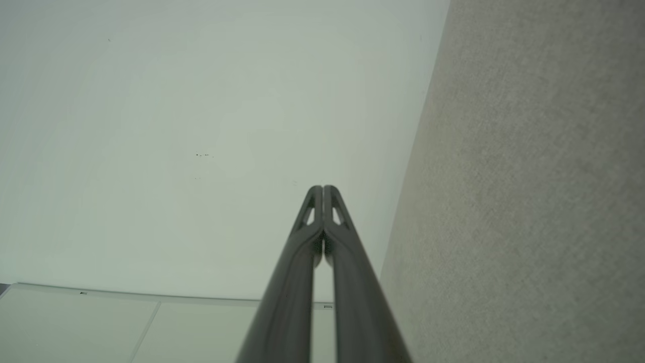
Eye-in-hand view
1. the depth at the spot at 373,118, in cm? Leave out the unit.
57.2
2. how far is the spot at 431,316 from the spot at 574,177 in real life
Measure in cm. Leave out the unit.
23.7
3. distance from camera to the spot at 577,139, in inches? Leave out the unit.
4.9
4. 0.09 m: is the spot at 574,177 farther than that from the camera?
yes
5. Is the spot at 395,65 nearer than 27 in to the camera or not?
yes
